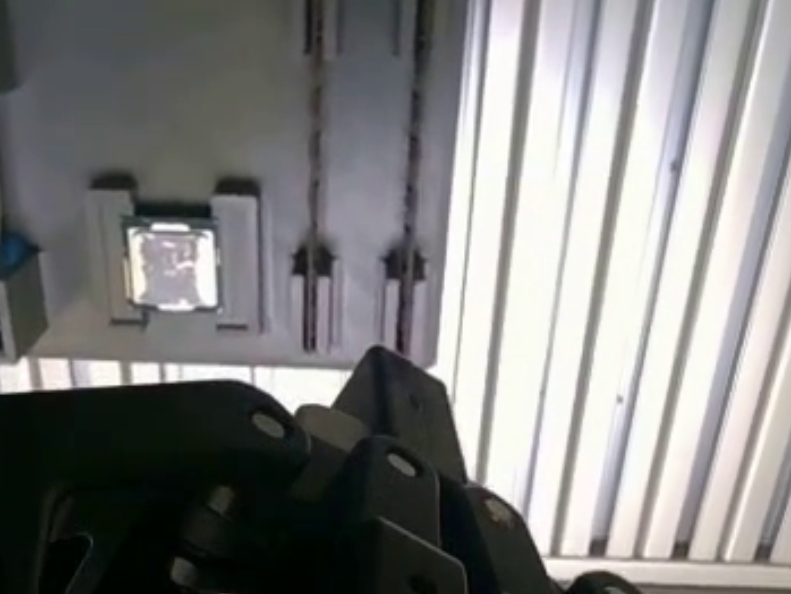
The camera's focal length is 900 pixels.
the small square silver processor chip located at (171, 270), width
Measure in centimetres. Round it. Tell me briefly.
Probably around 3 cm.
